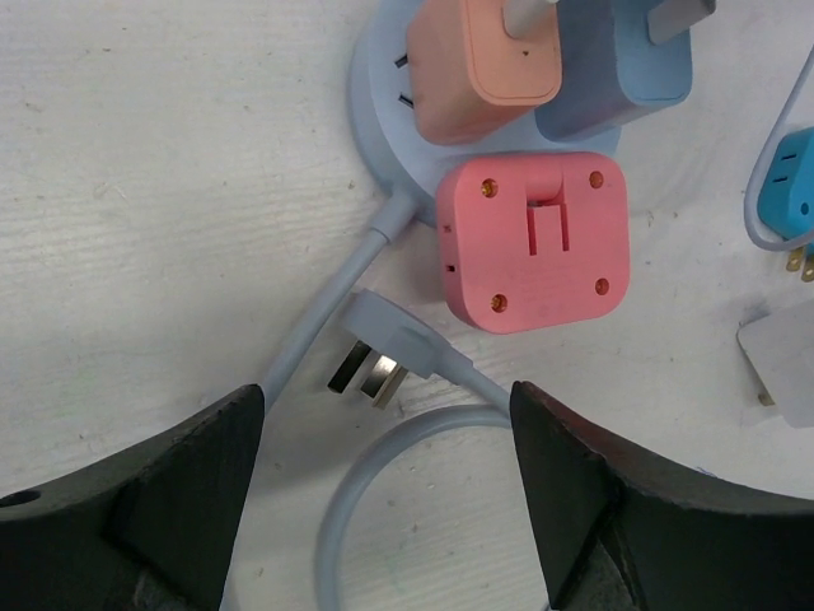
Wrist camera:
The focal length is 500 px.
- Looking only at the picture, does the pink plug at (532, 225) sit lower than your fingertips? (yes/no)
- No.
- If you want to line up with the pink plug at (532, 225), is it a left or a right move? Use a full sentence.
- Relative to my fingers, the pink plug at (532, 225) is on my right.
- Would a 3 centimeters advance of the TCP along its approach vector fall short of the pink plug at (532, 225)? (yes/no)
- Yes.
